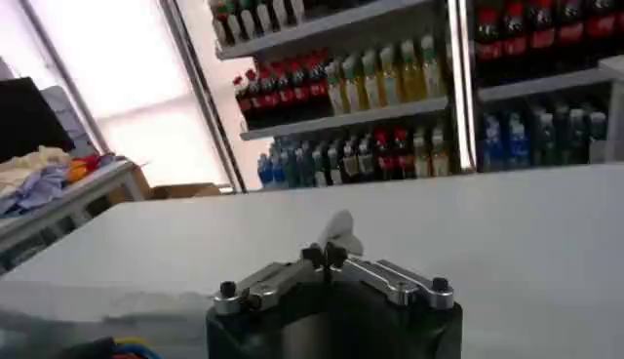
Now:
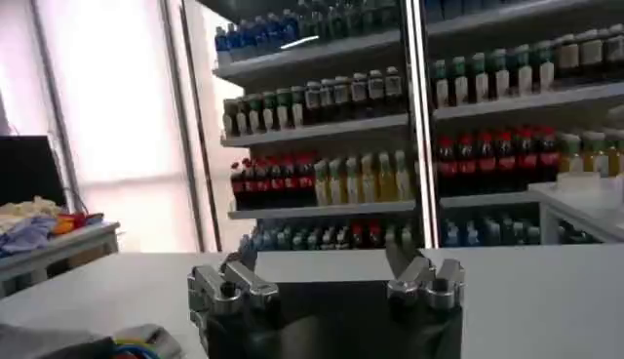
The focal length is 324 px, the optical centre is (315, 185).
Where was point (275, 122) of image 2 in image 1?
[273, 20]
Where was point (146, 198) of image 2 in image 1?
[162, 125]
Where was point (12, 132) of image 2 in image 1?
[11, 73]
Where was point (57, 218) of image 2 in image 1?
[68, 164]
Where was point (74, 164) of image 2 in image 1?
[83, 99]
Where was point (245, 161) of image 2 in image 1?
[249, 73]
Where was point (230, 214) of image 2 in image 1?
[243, 135]
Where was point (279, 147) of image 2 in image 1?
[284, 51]
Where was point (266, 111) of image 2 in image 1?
[260, 8]
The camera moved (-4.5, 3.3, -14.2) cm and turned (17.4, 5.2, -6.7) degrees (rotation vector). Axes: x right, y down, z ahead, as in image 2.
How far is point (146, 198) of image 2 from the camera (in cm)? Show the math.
Match in image 1: (162, 125)
Lens distortion: small
With the camera's turn undone = (162, 125) rotated by (-17.4, -5.2, 6.7) degrees = (130, 204)
Disparity in x = 130 − 146 = -16 px
Pixels from centre = 130 − 315 = -185 px
Depth = (focal length × move right − pixels from centre × move ahead) ÷ disparity = (324 × (-4.5) − (-185) × (-14.2)) ÷ (-16) = (-1458 − 2627) ÷ (-16) = -4085 ÷ (-16) = 255.3 cm
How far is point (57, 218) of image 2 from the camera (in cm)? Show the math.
Match in image 1: (68, 164)
Lens distortion: small
With the camera's turn undone = (68, 164) rotated by (-17.4, -5.2, 6.7) degrees = (13, 232)
Disparity in x = 13 − 57 = -44 px
Pixels from centre = 13 − 315 = -302 px
Depth = (focal length × move right − pixels from centre × move ahead) ÷ disparity = (324 × (-4.5) − (-302) × (-14.2)) ÷ (-44) = (-1458 − 4288.4) ÷ (-44) = -5746.4 ÷ (-44) = 130.6 cm
